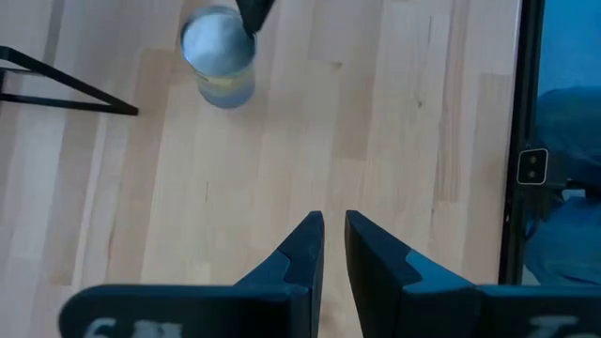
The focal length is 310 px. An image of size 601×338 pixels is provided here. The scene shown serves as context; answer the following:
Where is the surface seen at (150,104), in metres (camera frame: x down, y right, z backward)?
(-0.094, -0.213, -0.423)

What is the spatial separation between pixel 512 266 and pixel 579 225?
0.525ft

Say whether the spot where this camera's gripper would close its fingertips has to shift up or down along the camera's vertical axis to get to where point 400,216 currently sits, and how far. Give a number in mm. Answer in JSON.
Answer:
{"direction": "down", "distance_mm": 40}

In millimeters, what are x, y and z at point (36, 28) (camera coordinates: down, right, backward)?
(-207, -384, -434)

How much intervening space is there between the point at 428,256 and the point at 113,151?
1.485 feet

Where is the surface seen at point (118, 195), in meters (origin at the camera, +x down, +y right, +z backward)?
(0.032, -0.254, -0.416)

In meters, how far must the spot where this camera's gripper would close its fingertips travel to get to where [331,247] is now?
0.31

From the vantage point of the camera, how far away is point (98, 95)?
1.135 ft

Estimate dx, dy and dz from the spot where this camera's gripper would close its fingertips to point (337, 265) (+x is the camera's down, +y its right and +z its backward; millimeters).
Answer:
(104, 36, -292)

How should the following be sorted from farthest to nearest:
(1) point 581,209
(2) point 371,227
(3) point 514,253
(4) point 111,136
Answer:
(1) point 581,209 → (4) point 111,136 → (3) point 514,253 → (2) point 371,227

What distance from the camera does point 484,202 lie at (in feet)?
1.32

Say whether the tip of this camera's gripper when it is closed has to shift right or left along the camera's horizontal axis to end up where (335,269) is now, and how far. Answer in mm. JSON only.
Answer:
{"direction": "right", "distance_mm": 33}

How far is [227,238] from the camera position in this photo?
40.8cm

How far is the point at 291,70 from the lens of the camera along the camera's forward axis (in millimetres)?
419

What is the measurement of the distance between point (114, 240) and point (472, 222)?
0.48m

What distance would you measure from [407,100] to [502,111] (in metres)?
0.13

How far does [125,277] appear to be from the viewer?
409mm

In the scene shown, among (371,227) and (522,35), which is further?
(522,35)

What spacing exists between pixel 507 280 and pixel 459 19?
1.168 feet

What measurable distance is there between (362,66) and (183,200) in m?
0.31

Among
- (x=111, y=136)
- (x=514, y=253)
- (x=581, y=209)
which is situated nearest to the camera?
(x=514, y=253)

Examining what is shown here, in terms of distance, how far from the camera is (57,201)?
0.42 m

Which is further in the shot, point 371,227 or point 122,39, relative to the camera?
point 122,39

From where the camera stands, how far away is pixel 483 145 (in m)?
0.41

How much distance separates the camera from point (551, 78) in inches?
18.72

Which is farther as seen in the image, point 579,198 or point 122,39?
point 579,198

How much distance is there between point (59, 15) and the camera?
1.424 ft
